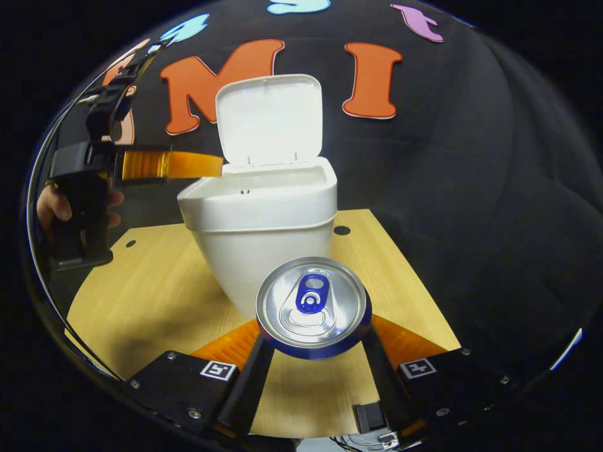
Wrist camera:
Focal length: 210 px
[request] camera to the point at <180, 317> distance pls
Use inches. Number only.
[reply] 12.5
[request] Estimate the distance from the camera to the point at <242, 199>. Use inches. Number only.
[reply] 7.4
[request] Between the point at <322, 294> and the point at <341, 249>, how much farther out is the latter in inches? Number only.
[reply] 15.6
